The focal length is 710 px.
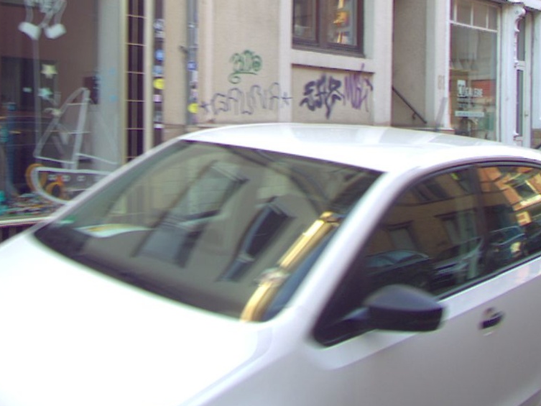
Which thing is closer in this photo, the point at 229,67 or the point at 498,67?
the point at 229,67

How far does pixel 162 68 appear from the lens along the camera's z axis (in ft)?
21.4

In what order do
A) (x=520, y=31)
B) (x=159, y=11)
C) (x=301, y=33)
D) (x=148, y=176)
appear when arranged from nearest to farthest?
(x=148, y=176) → (x=159, y=11) → (x=301, y=33) → (x=520, y=31)

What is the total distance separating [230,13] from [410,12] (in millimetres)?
4408

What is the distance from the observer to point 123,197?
3.14 metres

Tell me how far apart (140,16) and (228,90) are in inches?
55.2

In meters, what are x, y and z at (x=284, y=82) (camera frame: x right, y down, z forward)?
(0.15, -1.30, 8.08)

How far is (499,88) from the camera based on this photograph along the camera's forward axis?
1276cm

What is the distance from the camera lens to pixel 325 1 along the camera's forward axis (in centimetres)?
881

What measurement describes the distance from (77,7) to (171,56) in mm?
1509

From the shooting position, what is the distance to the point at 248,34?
297 inches

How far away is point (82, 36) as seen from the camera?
7.44 meters

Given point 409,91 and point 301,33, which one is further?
point 409,91

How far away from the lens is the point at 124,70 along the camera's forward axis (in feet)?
20.6

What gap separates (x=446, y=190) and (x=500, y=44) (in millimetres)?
10366

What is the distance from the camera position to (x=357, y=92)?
920 cm

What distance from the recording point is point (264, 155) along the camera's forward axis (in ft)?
9.57

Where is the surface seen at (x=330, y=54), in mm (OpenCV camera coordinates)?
(705, -1720, 8656)

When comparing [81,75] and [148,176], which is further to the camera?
[81,75]

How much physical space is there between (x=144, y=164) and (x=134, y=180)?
0.12 m

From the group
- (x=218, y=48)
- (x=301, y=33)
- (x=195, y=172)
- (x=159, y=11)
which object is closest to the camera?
(x=195, y=172)

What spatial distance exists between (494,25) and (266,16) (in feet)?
19.7

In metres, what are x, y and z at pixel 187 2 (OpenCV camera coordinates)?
(-0.81, -1.89, 6.84)
